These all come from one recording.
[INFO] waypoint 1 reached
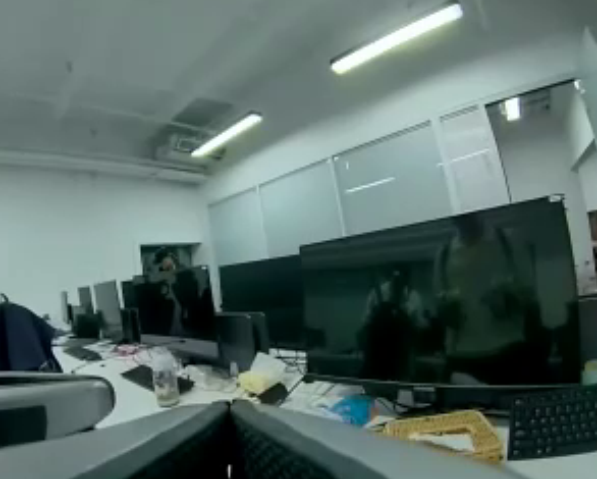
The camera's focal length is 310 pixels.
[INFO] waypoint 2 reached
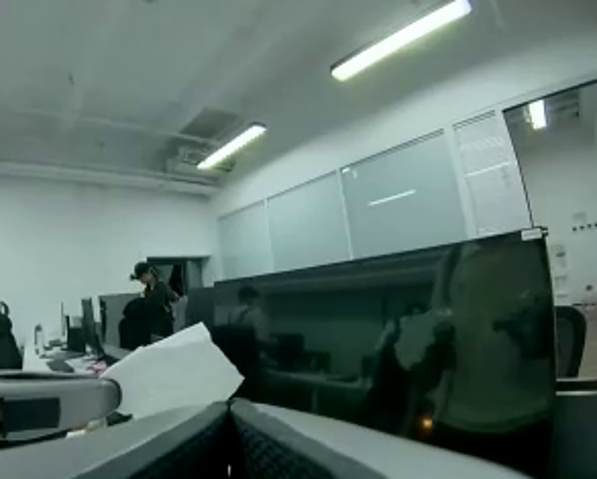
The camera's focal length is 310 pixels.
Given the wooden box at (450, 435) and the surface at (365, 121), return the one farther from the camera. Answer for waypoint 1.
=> The surface at (365, 121).
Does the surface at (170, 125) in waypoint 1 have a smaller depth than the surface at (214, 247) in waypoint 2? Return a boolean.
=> True
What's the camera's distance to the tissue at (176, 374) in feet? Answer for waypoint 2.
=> ~0.6 feet.
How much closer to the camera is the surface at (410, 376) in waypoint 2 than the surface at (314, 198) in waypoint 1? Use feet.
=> 10.8 feet.
